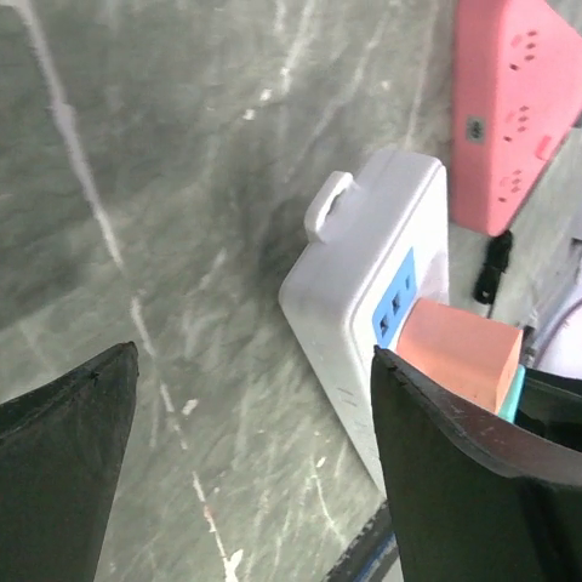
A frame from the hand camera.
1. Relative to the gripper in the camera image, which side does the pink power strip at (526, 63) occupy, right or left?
Right.
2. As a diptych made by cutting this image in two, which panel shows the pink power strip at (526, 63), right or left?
Right.
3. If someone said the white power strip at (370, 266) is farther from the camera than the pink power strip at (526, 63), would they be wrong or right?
Wrong.
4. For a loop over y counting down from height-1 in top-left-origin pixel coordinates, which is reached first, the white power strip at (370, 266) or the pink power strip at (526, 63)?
The white power strip.
